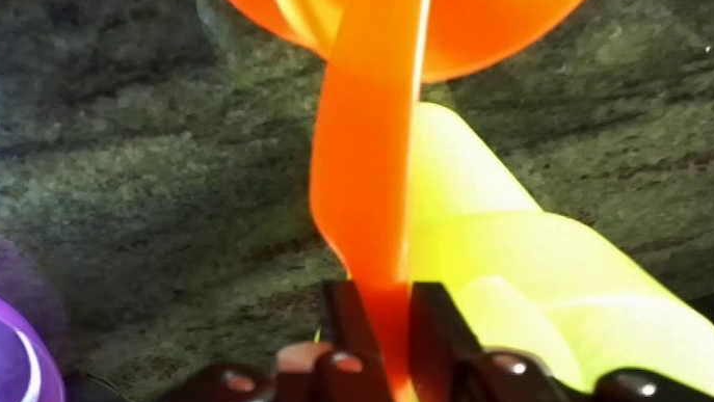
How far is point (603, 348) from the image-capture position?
0.662 ft

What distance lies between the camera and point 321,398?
0.115 meters

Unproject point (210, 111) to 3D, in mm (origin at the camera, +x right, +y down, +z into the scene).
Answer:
(-54, -33, 280)

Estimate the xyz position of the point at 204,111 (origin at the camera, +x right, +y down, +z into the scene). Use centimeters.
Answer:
(-5.7, -3.3, 27.9)

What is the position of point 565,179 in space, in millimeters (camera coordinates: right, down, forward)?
(91, -9, 360)

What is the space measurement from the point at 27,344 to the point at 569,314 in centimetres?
24.5

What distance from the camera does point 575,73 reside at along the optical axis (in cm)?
31.7

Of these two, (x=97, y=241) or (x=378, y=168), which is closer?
(x=378, y=168)

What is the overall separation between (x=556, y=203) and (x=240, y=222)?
148mm

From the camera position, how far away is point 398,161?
0.518ft

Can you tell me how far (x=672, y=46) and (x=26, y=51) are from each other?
24.2cm

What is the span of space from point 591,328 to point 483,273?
2.8 centimetres

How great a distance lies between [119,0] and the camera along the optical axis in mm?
241

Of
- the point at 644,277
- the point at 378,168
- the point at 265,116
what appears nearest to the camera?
the point at 378,168

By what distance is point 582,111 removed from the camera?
0.333 metres

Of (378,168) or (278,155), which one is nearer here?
(378,168)

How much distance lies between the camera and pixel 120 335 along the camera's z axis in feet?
1.163

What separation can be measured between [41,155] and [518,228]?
0.171m

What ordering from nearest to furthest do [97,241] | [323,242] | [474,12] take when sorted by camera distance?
[474,12] → [97,241] → [323,242]

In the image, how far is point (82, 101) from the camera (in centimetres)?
26.1

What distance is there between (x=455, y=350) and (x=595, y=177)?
24.6 cm

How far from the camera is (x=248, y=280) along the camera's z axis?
351 millimetres

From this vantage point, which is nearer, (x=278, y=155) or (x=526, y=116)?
(x=278, y=155)
